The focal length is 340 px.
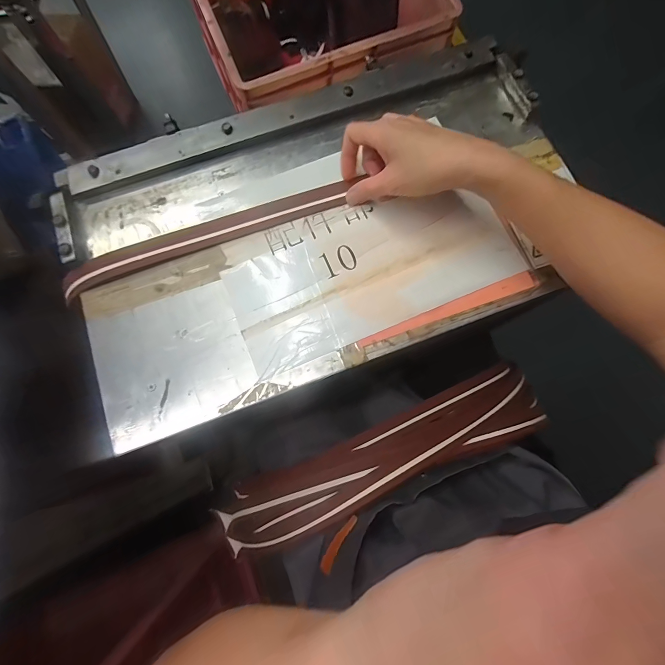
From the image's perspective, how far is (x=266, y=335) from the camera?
33.2cm

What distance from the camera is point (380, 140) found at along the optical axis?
0.311 meters

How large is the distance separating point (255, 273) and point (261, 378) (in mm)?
108

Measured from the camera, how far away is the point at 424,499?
38.7 centimetres

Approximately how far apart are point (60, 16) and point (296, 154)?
1.403m

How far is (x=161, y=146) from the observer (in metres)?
0.373

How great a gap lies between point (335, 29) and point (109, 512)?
1.255m

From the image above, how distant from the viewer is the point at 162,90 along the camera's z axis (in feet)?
4.554

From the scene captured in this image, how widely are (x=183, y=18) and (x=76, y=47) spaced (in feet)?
1.312

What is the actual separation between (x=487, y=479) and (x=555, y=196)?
0.319 meters

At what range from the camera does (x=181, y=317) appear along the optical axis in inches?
13.30

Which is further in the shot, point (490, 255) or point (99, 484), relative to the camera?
point (99, 484)

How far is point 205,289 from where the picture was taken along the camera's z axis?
0.344m

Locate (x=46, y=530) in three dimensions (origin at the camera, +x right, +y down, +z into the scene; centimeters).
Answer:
(-41.8, 28.9, 49.2)

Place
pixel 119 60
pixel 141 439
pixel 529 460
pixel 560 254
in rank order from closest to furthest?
pixel 560 254
pixel 141 439
pixel 529 460
pixel 119 60

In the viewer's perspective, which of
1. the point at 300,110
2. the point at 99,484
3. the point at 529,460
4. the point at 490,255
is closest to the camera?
the point at 490,255

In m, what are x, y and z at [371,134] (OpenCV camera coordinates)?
(0.036, -0.186, 0.316)

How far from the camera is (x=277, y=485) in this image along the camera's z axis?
0.477 m

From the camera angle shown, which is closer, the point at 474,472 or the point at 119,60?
the point at 474,472

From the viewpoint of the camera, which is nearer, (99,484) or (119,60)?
(99,484)

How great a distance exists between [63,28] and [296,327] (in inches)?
61.15

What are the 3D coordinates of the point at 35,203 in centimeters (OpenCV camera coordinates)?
(-30.5, -13.3, 34.6)

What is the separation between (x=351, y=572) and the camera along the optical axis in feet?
1.193
